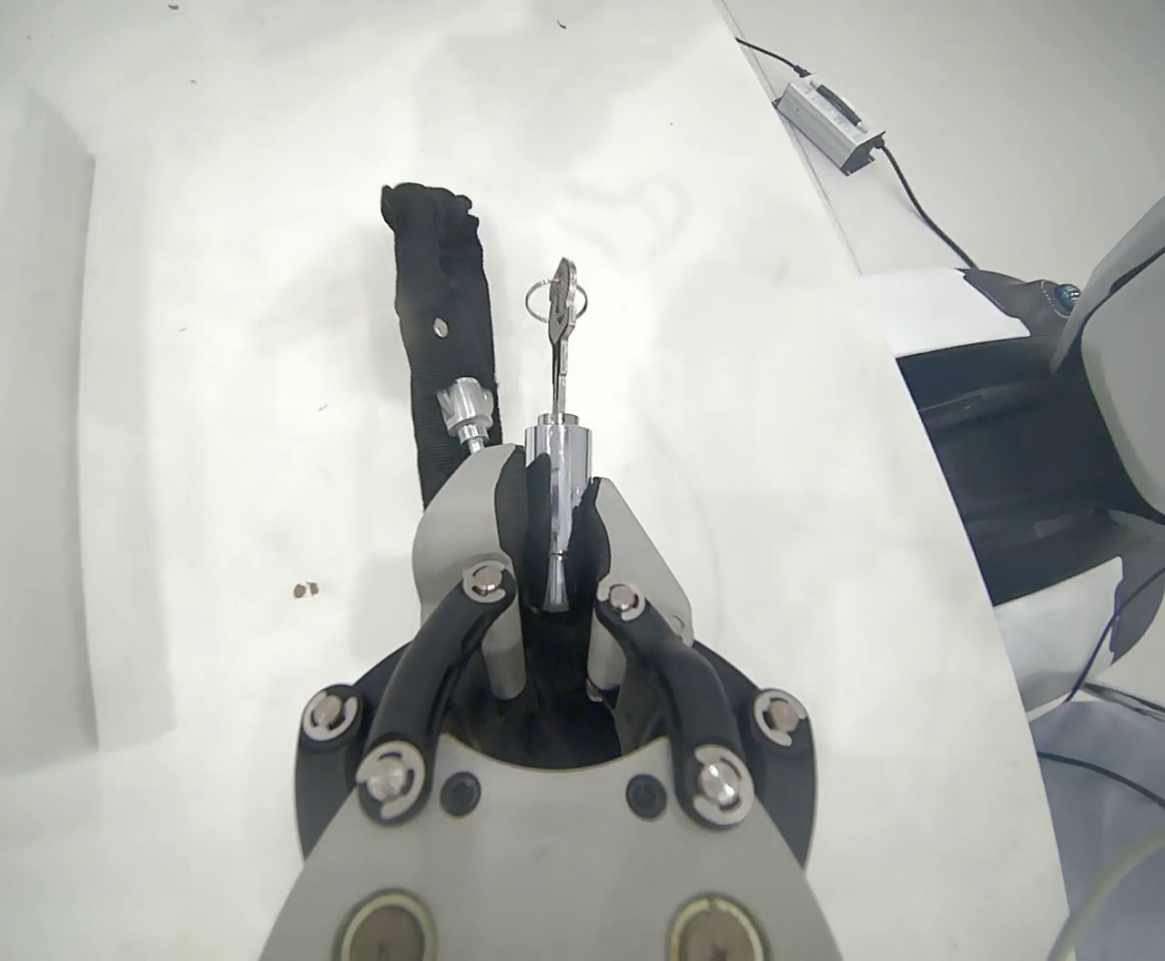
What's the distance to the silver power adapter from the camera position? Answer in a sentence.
In camera coordinates, the silver power adapter has a depth of 40.2 inches.
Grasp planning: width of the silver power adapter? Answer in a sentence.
The silver power adapter has a width of 5.3 inches.
